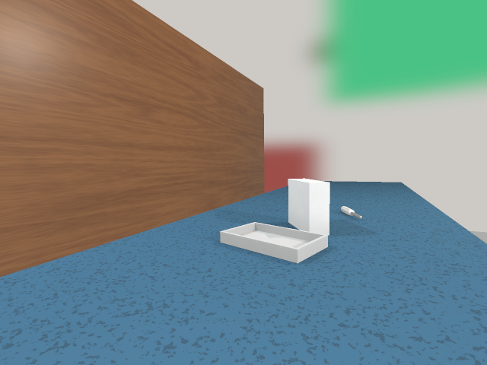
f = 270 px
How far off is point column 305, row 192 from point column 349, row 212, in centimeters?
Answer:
19
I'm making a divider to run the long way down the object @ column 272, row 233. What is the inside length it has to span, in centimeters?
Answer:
12
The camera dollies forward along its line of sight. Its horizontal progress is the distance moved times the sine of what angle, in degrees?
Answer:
86
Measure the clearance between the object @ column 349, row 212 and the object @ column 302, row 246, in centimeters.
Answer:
19
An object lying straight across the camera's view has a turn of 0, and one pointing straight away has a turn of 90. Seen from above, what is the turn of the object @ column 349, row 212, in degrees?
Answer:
89
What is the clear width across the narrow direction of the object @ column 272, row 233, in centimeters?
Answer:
7
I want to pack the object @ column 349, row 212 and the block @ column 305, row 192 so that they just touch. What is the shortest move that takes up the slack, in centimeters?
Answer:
10
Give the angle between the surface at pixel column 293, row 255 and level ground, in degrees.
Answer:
90
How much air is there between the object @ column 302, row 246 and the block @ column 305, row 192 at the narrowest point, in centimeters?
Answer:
3
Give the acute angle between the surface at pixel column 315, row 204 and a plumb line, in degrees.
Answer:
0
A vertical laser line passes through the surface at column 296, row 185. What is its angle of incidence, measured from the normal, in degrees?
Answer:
90
